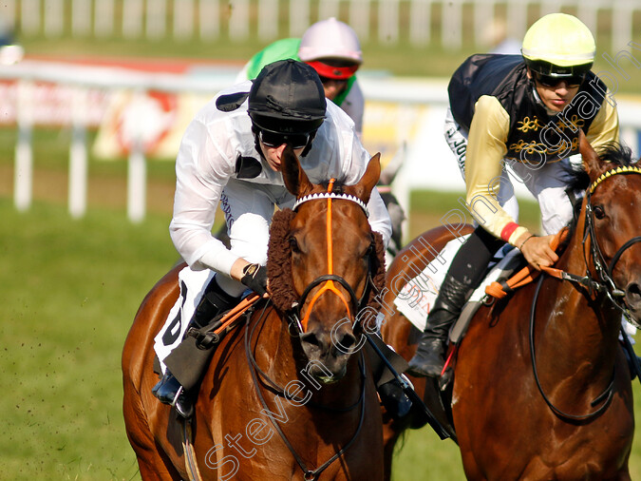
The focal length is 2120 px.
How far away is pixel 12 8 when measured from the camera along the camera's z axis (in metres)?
57.1

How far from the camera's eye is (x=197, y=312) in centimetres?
813

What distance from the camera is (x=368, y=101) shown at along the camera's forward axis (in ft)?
81.2

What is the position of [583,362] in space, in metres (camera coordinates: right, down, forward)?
(1.05, 0.49, 8.43)

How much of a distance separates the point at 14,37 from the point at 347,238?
158 ft

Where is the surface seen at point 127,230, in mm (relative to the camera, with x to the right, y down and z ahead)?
(-2117, -110, 23261)

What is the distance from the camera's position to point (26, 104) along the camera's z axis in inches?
953

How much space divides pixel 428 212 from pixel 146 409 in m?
17.5

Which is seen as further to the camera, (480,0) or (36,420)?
(480,0)

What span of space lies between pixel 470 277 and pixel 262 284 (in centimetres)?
291

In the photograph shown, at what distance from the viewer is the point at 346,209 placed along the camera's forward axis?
21.6ft

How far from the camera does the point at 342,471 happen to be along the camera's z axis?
23.1ft

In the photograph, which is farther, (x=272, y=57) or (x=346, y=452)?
(x=272, y=57)

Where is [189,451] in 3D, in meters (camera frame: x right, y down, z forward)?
(-0.49, 0.79, 7.94)

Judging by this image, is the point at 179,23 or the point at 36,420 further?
the point at 179,23

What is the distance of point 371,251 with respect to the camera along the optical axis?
6.58 m

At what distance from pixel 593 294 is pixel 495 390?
95 centimetres

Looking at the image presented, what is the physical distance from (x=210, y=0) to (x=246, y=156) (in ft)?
165

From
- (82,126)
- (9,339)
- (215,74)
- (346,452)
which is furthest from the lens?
(215,74)

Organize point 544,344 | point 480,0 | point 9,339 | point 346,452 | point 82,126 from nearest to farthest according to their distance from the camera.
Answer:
point 346,452
point 544,344
point 9,339
point 82,126
point 480,0

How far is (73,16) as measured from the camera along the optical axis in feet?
190

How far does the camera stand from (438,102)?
24095 millimetres

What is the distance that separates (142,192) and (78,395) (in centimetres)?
1007
